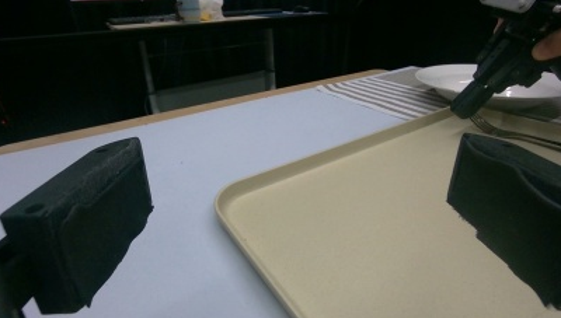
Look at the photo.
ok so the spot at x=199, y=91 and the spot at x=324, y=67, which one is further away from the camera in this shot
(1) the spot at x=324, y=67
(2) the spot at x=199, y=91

(1) the spot at x=324, y=67

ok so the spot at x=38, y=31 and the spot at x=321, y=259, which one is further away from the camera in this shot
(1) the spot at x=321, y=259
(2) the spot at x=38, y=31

(2) the spot at x=38, y=31

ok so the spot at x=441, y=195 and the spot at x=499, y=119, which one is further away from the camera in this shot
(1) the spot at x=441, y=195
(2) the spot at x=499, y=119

(2) the spot at x=499, y=119

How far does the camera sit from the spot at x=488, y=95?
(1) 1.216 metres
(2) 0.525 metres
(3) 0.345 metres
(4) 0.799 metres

(3) 0.345 metres

